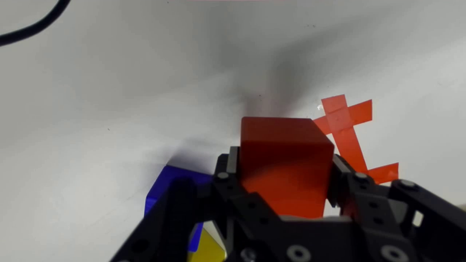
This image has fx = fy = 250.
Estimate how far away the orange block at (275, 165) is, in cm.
14.0
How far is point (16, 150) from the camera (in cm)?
25.3
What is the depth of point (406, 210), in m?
0.111
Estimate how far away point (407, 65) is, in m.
0.192
